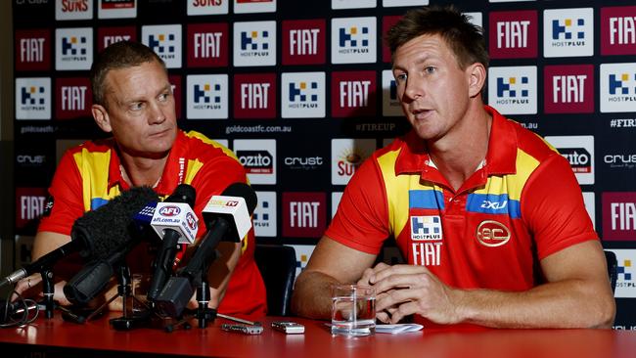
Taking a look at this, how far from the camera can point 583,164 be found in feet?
9.61

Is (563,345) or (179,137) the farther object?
(179,137)

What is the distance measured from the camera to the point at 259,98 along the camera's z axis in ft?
10.8

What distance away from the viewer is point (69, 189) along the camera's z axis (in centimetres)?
265

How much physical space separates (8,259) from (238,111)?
154 centimetres

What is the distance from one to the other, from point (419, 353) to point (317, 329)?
0.37 meters

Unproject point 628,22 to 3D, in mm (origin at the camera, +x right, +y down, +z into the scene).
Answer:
(1097, -551, 2883)

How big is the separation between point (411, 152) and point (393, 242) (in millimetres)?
731

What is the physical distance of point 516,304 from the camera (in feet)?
6.32

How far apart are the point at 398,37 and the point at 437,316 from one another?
93cm

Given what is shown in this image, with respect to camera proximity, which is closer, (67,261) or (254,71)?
(67,261)

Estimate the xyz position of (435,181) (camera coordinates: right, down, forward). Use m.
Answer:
(0.35, 0.01, 2.40)

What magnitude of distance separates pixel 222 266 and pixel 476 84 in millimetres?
941

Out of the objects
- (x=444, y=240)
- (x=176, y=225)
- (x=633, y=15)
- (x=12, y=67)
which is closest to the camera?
(x=176, y=225)

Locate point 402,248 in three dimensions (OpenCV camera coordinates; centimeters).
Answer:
(26, 21, 248)

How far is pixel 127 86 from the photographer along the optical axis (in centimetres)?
254

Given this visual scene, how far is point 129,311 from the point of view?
6.50ft

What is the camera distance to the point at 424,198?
2.43 meters

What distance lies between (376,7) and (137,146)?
111cm

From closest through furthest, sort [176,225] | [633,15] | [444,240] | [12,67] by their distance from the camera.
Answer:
1. [176,225]
2. [444,240]
3. [633,15]
4. [12,67]

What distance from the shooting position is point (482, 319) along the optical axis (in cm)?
191

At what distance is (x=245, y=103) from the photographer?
3.30m

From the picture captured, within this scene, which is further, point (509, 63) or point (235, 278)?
point (509, 63)
